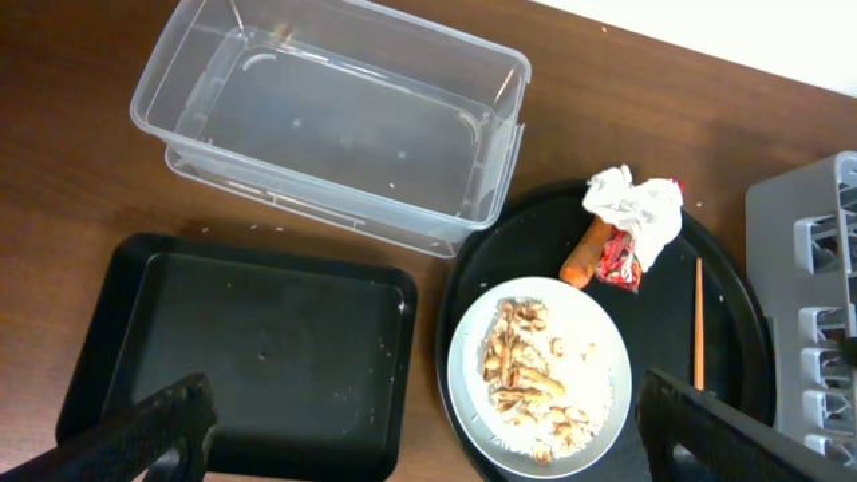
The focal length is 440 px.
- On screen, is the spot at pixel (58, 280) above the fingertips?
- Yes
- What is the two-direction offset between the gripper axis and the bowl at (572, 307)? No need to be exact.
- Right by 15 cm, down by 19 cm
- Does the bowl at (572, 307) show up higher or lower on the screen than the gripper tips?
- Higher
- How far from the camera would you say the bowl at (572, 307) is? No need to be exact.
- 45 cm
